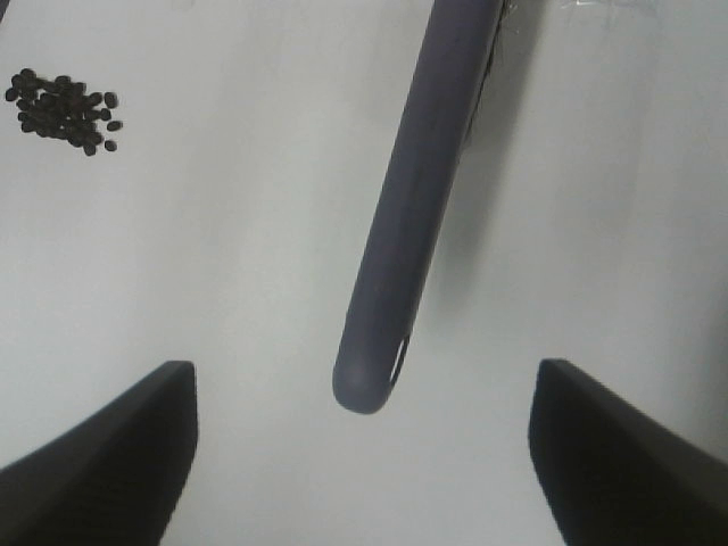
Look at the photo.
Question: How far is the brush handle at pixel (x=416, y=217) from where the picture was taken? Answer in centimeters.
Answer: around 22.4 centimeters

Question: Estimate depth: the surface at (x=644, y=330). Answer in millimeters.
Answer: around 339 millimeters

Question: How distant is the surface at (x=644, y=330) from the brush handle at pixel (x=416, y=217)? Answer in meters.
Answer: around 0.194 meters

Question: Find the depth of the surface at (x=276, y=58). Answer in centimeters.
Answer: around 35.9 centimeters

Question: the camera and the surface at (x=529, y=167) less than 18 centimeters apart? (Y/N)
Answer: N

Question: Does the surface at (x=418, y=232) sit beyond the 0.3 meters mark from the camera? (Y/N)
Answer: N

